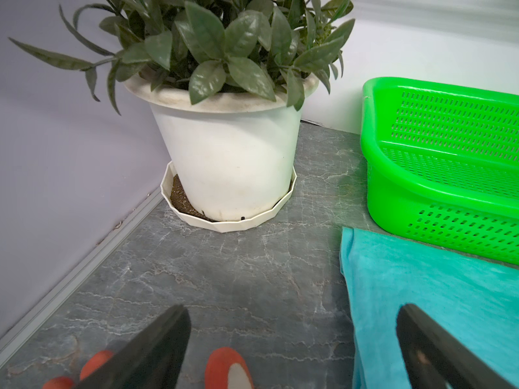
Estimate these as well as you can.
Gripper needs to go left or right to reach the glove?
=> left
How far vertically does the glove sit from the gripper's forward line, in the gripper's own frame (centimeters)? A rough figure will do. Leave out the unit. Positive means down.
=> 8
if the hand moves 5 cm straight ahead, does it still fall short of the glove
(Y/N)
=> N
